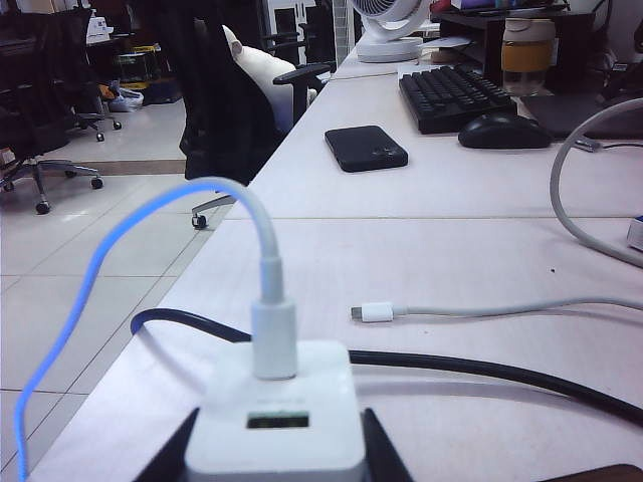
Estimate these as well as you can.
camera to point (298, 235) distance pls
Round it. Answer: Approx. 41 cm
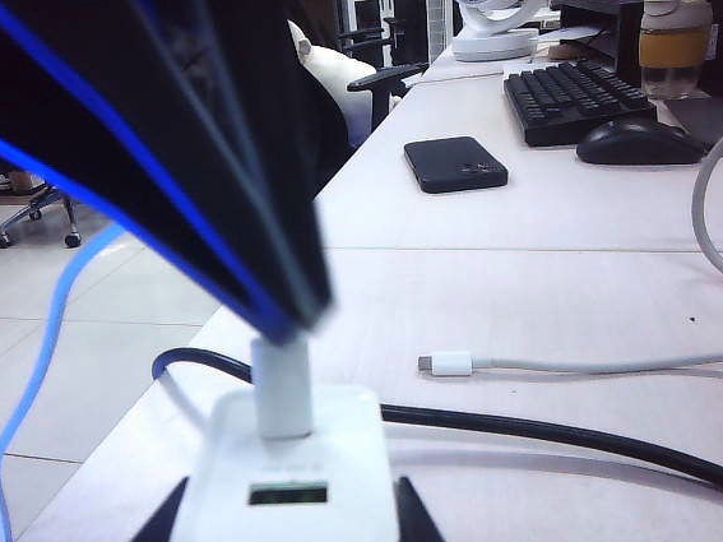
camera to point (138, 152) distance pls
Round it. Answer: Approx. 7 cm
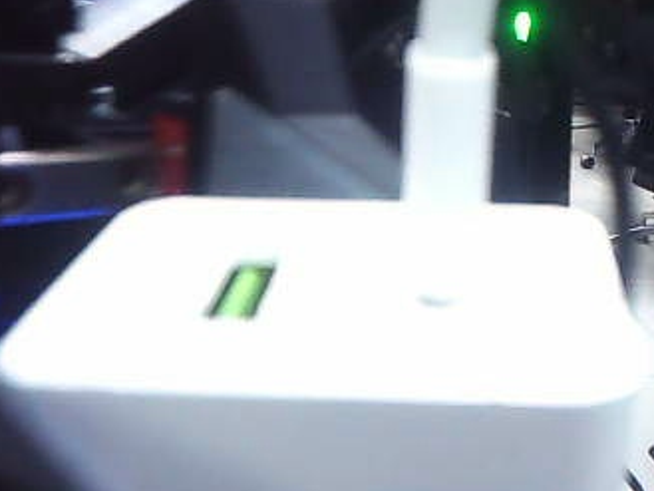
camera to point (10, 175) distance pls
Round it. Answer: Approx. 13 cm
